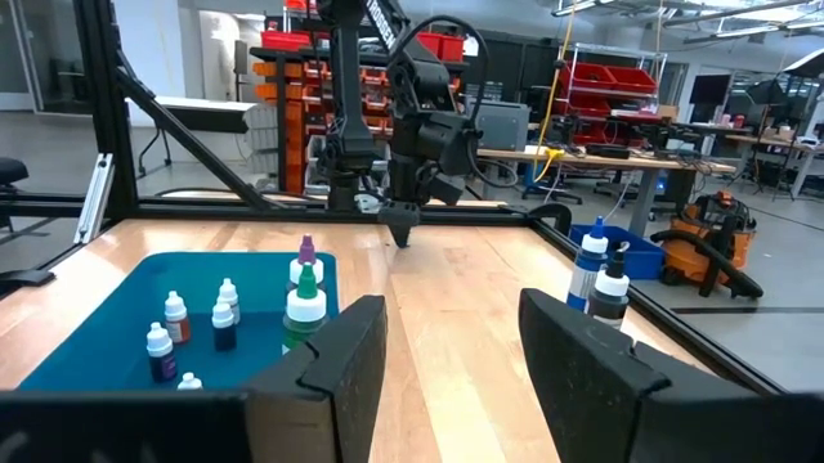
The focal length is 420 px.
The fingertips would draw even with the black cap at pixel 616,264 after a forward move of 25 centimetres.
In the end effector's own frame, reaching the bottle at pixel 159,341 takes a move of 21 centimetres to the left, 14 centimetres down and 18 centimetres forward.
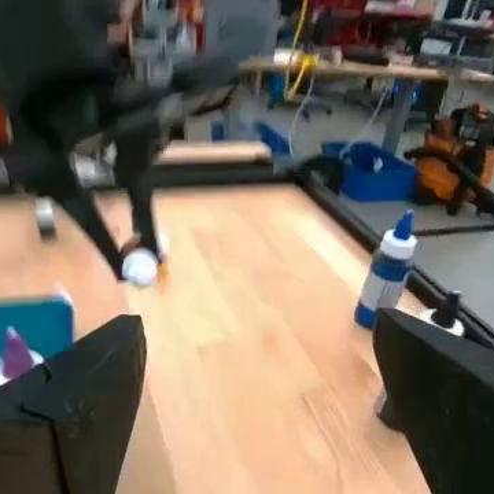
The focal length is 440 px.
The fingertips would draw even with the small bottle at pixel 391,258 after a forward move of 26 centimetres.
